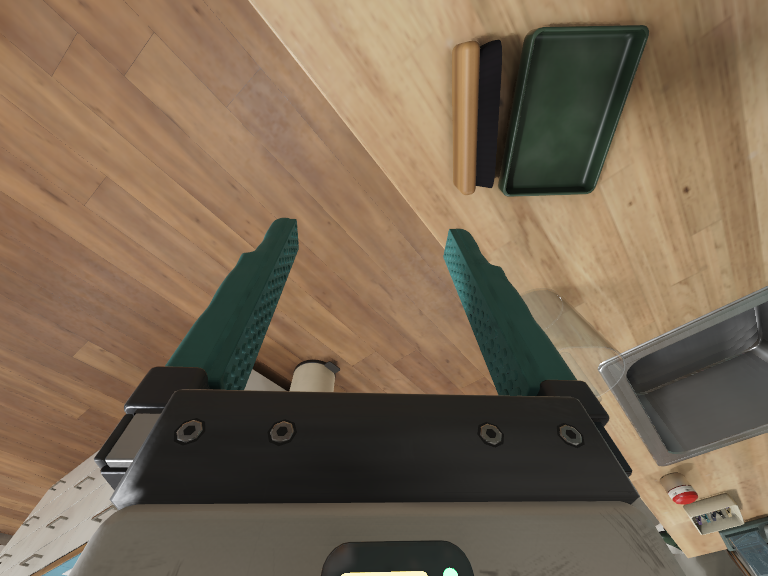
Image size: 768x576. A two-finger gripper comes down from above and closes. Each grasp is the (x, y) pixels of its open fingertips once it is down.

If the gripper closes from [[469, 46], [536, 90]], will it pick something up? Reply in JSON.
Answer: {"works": false, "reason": "finger_hits_object"}

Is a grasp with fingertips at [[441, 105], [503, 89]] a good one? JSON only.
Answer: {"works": true}

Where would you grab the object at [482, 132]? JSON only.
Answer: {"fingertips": [[439, 106], [502, 143]]}

